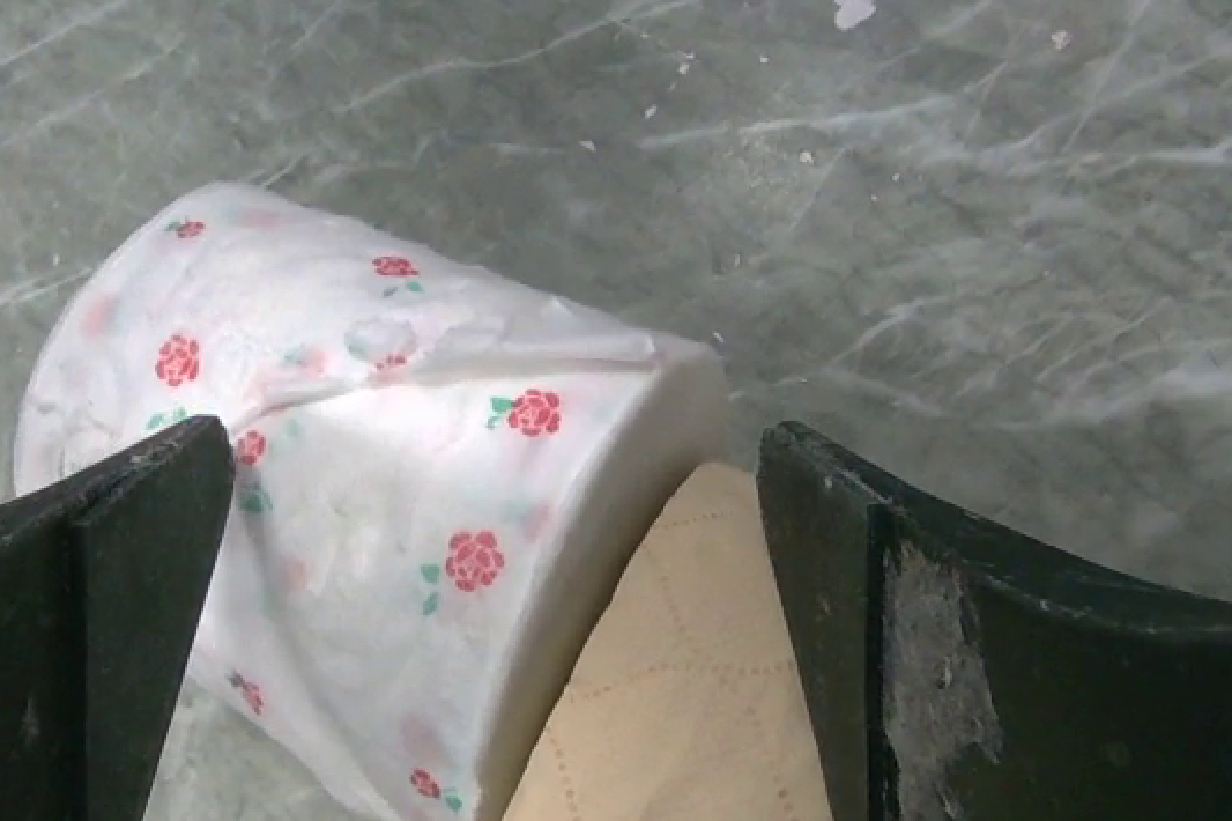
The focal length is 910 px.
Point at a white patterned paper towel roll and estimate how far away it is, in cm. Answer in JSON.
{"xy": [461, 447], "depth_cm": 14.3}
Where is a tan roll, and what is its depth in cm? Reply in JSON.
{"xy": [673, 773], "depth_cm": 12.5}
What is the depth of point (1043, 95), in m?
0.231
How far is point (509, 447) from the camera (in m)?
0.142
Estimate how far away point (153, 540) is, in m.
0.118
